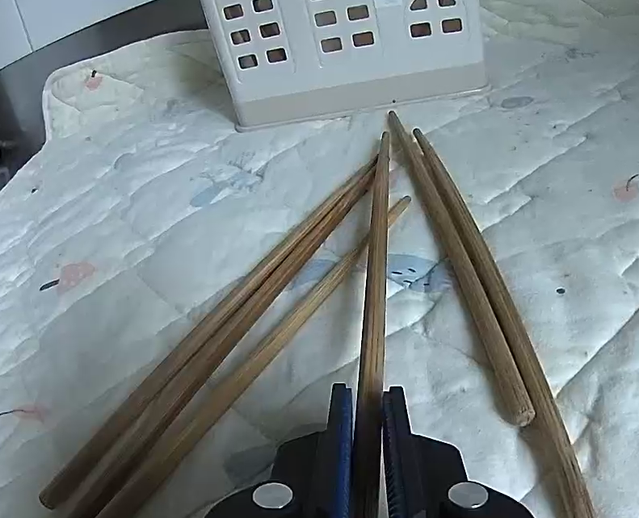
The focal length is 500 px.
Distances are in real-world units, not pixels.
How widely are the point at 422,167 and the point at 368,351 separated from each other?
0.13 m

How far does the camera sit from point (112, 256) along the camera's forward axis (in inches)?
10.36

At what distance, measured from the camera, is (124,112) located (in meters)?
0.51

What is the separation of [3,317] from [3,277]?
5.1 centimetres

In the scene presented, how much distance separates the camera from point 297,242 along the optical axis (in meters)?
0.22

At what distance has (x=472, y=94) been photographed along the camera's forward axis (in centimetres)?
32.6

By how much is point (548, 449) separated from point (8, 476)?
0.634 feet

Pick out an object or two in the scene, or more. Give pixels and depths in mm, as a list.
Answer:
- holder [338,18]: 305 mm
- held chopstick [373,277]: 185 mm

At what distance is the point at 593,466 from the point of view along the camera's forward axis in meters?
0.11

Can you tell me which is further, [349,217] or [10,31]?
[10,31]

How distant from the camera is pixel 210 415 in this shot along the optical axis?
0.16 metres

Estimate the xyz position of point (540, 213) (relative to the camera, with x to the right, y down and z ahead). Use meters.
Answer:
(0.097, -0.021, 0.203)

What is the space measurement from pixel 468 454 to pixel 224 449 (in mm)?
76

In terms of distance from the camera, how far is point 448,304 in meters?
0.17

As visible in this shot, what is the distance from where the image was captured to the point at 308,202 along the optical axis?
0.26m

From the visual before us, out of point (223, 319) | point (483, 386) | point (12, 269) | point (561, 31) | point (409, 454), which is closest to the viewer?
point (409, 454)

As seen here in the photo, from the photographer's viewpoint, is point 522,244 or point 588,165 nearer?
point 522,244

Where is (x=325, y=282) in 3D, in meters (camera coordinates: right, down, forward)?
(0.002, 0.009, 0.199)
